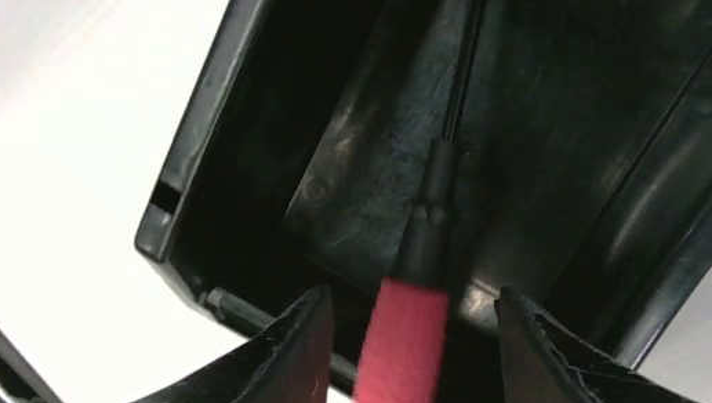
Operator: Checking: how far is pixel x=247, y=400 from my camera right now? (Unit: cm)
Robot: 8.0
Operator: Where along the depth axis is pixel x=683, y=253, counting from the camera? (Unit: cm)
Robot: 13.6
Operator: Work out how far pixel x=273, y=39 is from the camera's viewpoint. (Unit: cm)
Robot: 15.5
Operator: How far back from the lens is pixel x=31, y=37? (Unit: cm)
Robot: 24.7
Operator: depth of pixel x=130, y=378
(Unit: cm)
Robot: 26.9
Operator: distance camera pixel x=280, y=209
(Unit: cm)
Robot: 22.0
Operator: So is pixel x=478, y=129 further from the camera than 50 centimeters, would you say? (Y/N)
Robot: N
Operator: What is the direct line distance between pixel x=130, y=378 and pixel x=683, y=253? (Unit: cm)
Robot: 23.1
